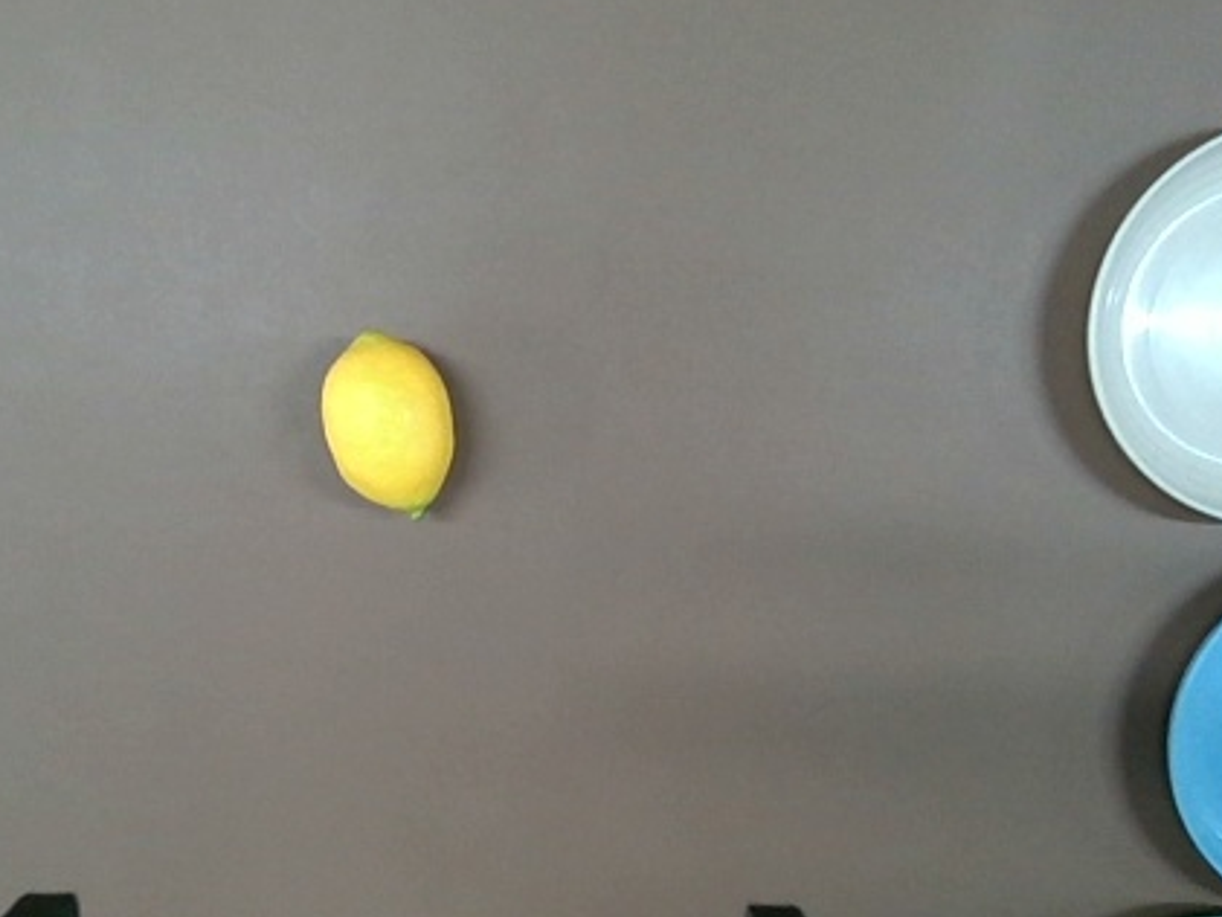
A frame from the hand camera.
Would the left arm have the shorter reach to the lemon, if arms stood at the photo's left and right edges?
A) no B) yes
B
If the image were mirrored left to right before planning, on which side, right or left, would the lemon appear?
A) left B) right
B
